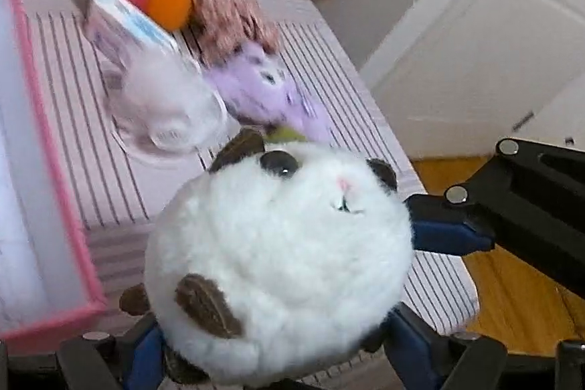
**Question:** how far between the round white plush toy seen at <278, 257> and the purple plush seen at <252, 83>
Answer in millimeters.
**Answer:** 270 mm

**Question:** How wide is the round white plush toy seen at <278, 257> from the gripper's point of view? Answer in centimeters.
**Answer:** 6.1 cm

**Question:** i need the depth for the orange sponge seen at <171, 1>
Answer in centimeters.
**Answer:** 36.7 cm

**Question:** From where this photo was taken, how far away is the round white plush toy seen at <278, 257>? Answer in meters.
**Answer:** 0.104 m

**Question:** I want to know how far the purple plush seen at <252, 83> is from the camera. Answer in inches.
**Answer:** 14.0 in

